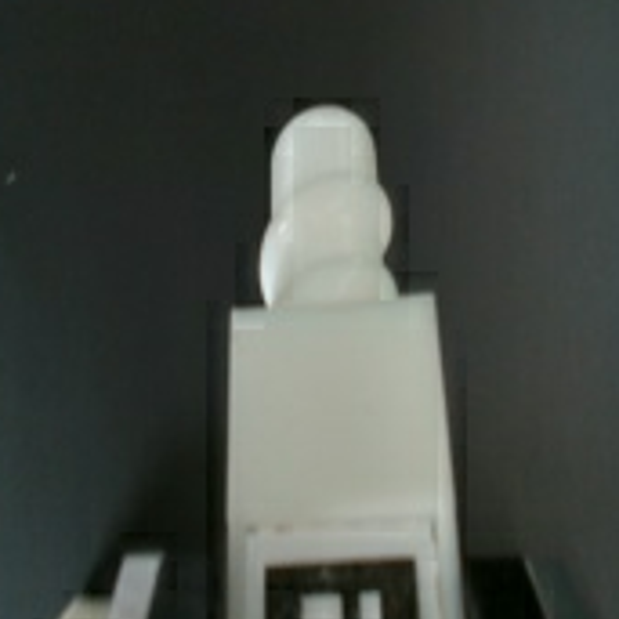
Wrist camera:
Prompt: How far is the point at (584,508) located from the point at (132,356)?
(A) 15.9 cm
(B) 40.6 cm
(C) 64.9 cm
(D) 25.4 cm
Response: (A) 15.9 cm

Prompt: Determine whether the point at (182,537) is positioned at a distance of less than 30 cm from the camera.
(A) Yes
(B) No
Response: (A) Yes

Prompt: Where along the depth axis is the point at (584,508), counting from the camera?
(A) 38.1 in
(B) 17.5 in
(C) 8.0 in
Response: (C) 8.0 in

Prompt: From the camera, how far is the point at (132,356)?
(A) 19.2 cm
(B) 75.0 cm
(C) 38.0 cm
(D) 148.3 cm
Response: (A) 19.2 cm

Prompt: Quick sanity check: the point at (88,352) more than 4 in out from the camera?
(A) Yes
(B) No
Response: (A) Yes

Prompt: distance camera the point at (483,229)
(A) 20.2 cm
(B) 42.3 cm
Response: (A) 20.2 cm

